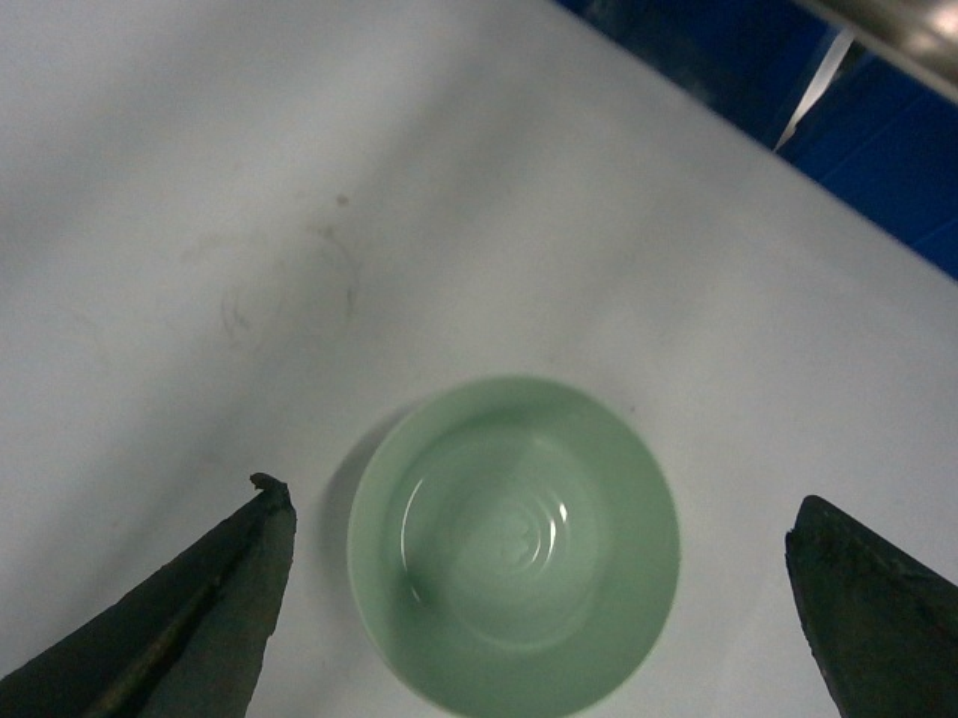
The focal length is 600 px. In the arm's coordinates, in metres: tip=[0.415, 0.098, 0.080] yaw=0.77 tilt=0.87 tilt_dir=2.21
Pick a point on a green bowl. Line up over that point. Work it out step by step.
Green bowl: at (512, 543)
Spot straight below the gripper: (460, 548)
Gap right in the picture ~ 0.023 m
Gap up in the picture ~ 0.003 m
Picture right, in the arm's axes = (cos(yaw), sin(yaw)) = (cos(0.77), sin(0.77)) = (0.718, 0.696)
Picture up, in the arm's axes = (-sin(yaw), cos(yaw)) = (-0.696, 0.718)
Move = gap right * picture right + gap up * picture up = 0.023 * (0.718, 0.696) + 0.003 * (-0.696, 0.718) = (0.014, 0.018) m
Goal = tip + move = (0.415, 0.098) + (0.014, 0.018) = (0.429, 0.116) m
Distance to move = sqrt(0.014**2 + 0.018**2) = 0.023 m
Already lined up (within 0.02 m)? 0.023 >= 0.02, so no
